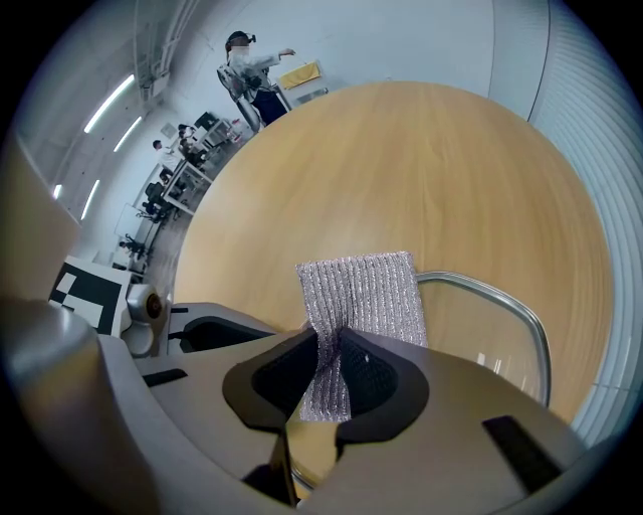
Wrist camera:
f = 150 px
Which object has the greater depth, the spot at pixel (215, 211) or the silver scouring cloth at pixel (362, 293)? the spot at pixel (215, 211)
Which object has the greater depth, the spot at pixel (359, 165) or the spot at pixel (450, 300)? the spot at pixel (359, 165)
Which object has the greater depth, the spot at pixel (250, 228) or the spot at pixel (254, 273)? the spot at pixel (250, 228)
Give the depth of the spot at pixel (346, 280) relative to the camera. 11.4 cm
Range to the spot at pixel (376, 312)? 10.8 cm
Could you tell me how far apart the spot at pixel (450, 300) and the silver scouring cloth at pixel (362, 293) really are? 8.3 cm
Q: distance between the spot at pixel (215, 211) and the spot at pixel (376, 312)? 43.1 cm
